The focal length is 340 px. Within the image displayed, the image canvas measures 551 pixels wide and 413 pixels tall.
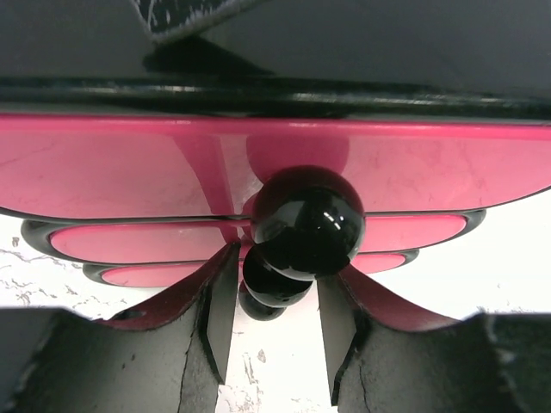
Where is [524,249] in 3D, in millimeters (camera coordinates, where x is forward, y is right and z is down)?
(278, 204, 35)

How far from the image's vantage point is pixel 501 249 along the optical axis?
275mm

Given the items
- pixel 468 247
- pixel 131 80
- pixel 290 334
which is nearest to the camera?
pixel 131 80

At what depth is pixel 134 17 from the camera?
67mm

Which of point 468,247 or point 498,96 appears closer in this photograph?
point 498,96

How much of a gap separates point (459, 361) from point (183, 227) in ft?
0.34

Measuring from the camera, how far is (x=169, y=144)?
74 millimetres

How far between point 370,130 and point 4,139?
3.03 inches

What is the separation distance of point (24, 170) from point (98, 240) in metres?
0.06

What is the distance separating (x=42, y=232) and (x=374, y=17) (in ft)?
0.41

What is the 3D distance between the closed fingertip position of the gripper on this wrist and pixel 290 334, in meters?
0.10

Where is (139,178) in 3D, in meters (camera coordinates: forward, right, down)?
(0.087, -0.036, -0.008)

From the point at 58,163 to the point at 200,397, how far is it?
0.06 metres

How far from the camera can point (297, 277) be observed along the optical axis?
0.308ft

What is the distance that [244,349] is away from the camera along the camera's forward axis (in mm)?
217

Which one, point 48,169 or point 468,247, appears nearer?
point 48,169

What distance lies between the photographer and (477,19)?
3.22 inches

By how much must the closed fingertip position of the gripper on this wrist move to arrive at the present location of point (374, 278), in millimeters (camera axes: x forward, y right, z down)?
(99, 71, 33)

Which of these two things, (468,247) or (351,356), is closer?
(351,356)

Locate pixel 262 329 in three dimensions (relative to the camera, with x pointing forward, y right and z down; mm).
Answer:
(223, -12, 81)

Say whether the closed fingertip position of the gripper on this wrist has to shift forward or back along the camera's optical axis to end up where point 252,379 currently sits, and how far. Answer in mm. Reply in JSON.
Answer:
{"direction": "forward", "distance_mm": 61}

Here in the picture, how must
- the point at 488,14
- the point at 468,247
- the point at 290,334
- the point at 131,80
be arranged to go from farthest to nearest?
the point at 468,247
the point at 290,334
the point at 488,14
the point at 131,80

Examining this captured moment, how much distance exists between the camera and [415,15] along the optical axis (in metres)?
0.08

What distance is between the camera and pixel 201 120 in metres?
0.07

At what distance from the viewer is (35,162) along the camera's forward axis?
0.08m

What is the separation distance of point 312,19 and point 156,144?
44 mm

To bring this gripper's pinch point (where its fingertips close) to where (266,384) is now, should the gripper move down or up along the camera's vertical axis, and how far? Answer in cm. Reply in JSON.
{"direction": "down", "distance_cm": 9.2}
